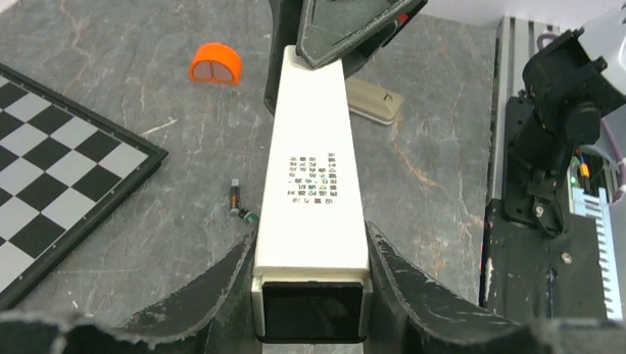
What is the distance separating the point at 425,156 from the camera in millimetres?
515

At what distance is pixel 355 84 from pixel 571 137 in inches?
10.12

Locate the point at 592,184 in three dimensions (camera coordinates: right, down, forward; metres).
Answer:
(0.325, 0.008, 0.504)

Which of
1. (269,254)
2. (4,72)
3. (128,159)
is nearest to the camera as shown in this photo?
(269,254)

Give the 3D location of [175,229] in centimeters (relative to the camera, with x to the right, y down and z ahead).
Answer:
(-13.6, 5.2, 43.8)

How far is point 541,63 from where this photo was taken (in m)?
0.429

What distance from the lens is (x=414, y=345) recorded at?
66mm

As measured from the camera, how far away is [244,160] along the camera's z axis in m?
0.496

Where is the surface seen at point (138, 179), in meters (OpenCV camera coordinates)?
(-0.177, 0.002, 0.448)

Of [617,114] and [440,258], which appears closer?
[440,258]

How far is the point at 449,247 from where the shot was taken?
1.454ft

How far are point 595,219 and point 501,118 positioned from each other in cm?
16.1

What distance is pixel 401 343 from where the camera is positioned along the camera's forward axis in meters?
0.075

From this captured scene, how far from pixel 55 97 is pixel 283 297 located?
509 mm

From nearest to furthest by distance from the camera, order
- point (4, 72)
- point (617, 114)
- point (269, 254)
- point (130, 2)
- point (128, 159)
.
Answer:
1. point (269, 254)
2. point (128, 159)
3. point (4, 72)
4. point (617, 114)
5. point (130, 2)

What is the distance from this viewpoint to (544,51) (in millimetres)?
432

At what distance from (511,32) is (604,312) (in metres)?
0.451

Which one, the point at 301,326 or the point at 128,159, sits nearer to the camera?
the point at 301,326

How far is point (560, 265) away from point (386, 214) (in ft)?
0.584

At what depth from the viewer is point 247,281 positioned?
0.102m

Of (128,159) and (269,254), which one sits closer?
(269,254)

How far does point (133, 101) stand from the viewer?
541 millimetres

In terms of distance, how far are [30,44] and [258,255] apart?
0.642m
